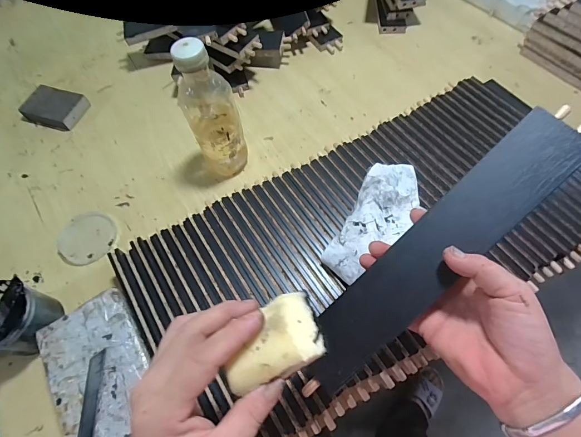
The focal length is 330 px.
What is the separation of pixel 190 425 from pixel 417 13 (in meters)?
0.845

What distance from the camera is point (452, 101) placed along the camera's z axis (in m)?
0.541

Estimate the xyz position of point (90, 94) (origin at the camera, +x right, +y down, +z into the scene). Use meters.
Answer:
(-0.391, -0.243, 0.656)

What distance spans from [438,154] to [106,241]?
513 millimetres

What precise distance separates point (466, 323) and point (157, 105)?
0.621 m

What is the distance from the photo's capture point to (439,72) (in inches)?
25.89

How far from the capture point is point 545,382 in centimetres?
22.3

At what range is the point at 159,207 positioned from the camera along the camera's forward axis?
53.7 cm

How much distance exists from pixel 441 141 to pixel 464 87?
0.416 feet

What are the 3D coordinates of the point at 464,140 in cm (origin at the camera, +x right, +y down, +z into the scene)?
(26.3, -11.7, 50.5)

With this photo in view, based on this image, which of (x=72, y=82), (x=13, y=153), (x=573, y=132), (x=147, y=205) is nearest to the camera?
(x=573, y=132)

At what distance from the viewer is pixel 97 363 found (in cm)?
36.5

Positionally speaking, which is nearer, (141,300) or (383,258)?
(383,258)

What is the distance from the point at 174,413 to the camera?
0.630 feet

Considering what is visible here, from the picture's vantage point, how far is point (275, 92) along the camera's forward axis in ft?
2.112

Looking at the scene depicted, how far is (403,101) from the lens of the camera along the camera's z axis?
0.620 m

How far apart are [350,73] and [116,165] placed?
47.2 centimetres

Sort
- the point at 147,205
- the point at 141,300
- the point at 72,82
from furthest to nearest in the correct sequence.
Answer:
1. the point at 72,82
2. the point at 147,205
3. the point at 141,300

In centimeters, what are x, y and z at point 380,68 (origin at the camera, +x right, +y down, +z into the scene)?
(18.1, -30.0, 66.9)

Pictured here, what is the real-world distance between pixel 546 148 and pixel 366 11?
0.629 m

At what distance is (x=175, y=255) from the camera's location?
0.439 m

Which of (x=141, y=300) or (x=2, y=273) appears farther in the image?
(x=2, y=273)
